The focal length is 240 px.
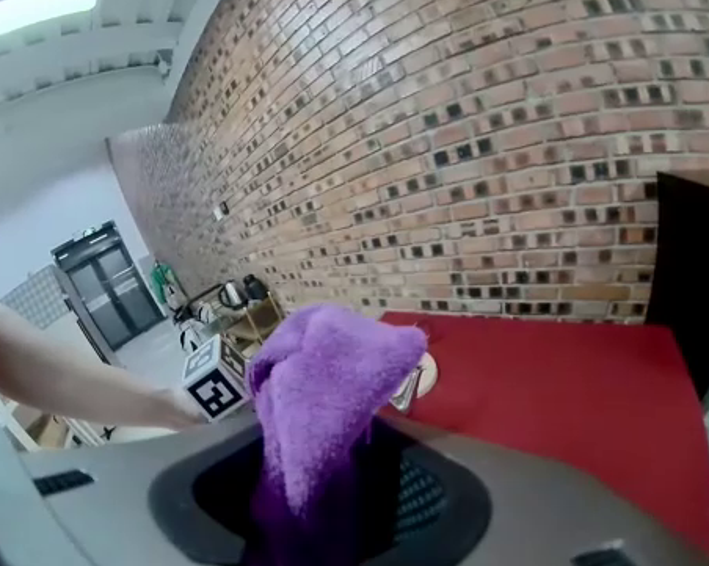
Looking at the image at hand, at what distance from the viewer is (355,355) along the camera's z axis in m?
0.092

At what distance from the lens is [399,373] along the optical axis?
0.290 ft

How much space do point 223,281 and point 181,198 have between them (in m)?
0.990

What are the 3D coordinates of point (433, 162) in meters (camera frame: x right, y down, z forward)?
(0.262, -0.389, 0.714)

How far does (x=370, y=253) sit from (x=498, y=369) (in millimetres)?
706

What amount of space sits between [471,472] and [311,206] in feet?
3.776

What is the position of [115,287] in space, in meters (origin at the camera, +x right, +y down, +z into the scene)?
(-5.203, 0.067, 3.666)

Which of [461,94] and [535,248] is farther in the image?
[535,248]

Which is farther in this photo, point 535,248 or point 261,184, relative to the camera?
point 261,184

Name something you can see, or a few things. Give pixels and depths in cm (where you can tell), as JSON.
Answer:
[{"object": "cloth", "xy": [316, 395], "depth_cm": 8.1}, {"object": "kettle", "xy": [416, 381]}]

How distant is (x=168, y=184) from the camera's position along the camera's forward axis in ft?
6.610

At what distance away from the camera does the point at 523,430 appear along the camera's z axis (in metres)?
0.312

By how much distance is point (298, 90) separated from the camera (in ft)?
2.657

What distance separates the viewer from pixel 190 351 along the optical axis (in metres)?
1.852

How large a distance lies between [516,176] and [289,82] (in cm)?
93.8

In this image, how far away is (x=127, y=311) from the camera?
3.854 m

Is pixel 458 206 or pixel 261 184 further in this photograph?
pixel 261 184

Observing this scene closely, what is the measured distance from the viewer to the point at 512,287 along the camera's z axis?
75.6cm
